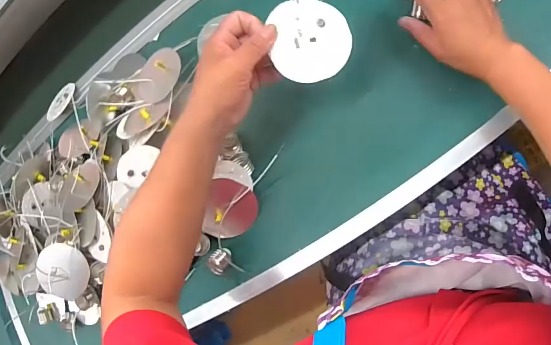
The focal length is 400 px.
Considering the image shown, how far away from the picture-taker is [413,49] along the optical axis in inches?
16.69

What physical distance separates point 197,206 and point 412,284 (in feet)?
0.65

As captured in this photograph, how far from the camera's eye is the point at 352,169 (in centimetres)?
44.6

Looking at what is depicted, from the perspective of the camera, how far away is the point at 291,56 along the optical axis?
34.7 cm

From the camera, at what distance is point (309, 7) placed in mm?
341

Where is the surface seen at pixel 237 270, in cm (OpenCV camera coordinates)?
(-4.4, 11.5, 45.2)

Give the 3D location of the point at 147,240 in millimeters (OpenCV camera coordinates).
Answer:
(-105, 58, 311)

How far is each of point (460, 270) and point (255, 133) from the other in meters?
0.28

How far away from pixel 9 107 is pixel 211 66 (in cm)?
74.9

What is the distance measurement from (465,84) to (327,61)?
0.633 feet

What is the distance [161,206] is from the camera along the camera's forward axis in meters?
0.32

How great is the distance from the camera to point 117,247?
0.32 metres

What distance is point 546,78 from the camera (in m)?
0.29

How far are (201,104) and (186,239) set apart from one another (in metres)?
0.12

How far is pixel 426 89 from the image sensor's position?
0.42 m

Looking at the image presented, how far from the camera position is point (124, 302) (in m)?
0.30

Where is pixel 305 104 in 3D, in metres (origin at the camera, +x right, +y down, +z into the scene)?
(0.035, -0.078, 0.454)
